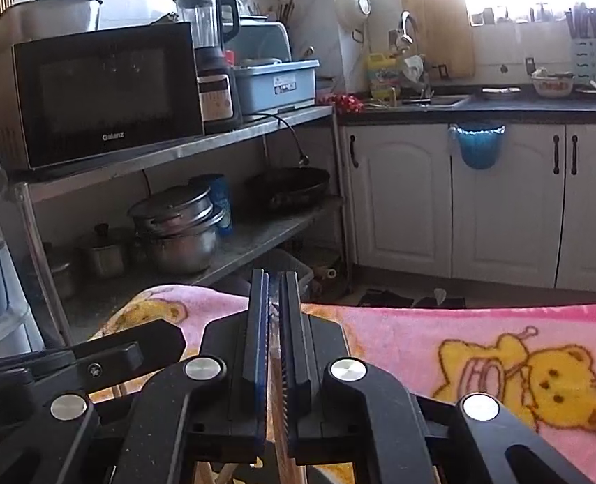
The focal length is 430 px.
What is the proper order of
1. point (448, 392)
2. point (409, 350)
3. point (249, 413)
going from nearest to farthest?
1. point (249, 413)
2. point (448, 392)
3. point (409, 350)

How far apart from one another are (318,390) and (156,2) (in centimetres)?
151.9

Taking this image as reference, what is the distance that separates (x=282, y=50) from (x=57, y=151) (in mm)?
1068

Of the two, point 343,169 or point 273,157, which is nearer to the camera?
point 343,169

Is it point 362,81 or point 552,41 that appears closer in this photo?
point 552,41

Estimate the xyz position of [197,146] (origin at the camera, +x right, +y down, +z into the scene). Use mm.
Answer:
(-249, -234, 1020)

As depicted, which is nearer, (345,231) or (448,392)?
(448,392)

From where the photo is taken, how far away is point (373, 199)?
1.629 m

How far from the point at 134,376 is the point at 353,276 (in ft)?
5.440

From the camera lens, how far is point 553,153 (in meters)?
1.180

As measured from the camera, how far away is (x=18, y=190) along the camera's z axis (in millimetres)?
674

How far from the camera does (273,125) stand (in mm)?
1246

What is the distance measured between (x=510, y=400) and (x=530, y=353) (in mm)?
87

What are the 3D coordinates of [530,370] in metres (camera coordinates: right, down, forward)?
(0.268, 0.157, 0.429)

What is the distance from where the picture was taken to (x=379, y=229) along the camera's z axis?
1.665 meters

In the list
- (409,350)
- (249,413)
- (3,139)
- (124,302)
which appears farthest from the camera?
(124,302)

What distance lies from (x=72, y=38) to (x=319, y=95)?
42.42 inches

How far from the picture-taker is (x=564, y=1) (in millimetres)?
1391

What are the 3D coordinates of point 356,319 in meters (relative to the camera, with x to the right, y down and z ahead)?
(0.083, 0.110, 0.601)

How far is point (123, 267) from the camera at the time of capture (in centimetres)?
112.4

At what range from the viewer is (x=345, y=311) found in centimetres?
62.3

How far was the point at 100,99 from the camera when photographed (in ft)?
2.485

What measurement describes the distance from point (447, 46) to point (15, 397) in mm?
1990
